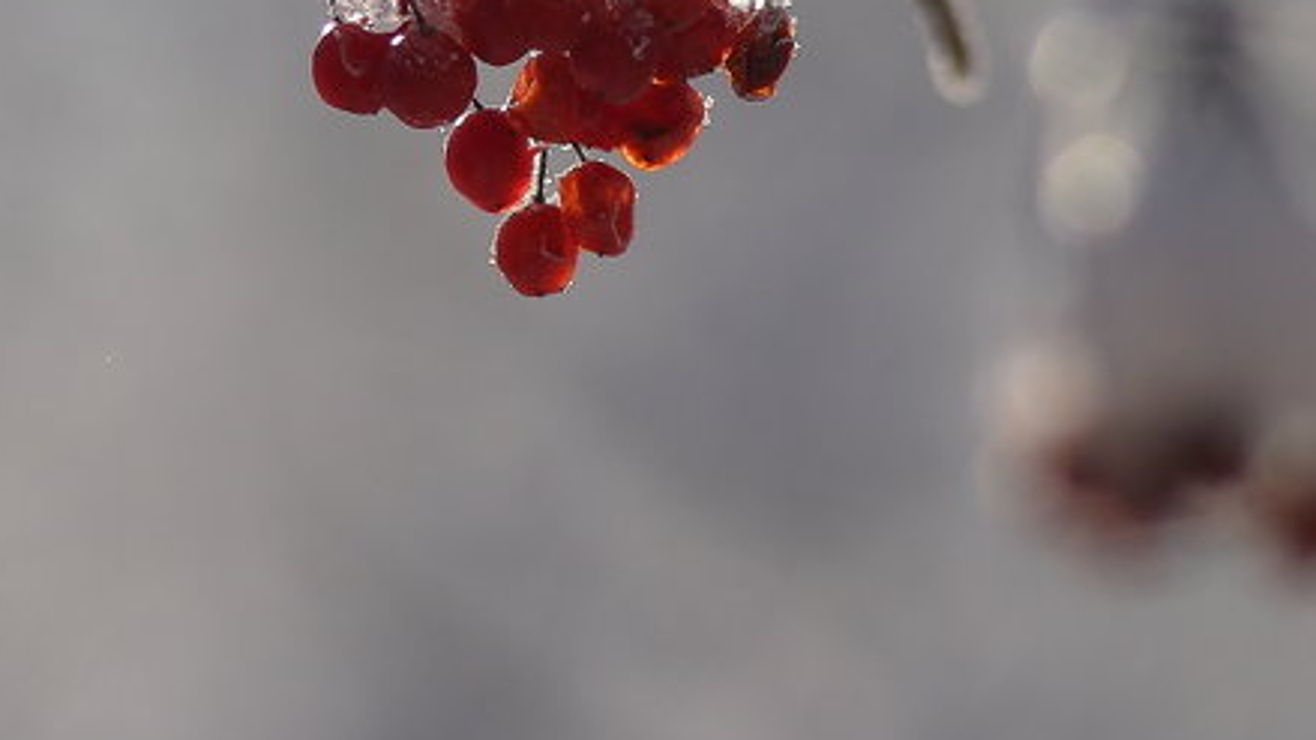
1. How far is the red berry cluster seen at (559, 88) from me, looking through this camera in cm?
35.5
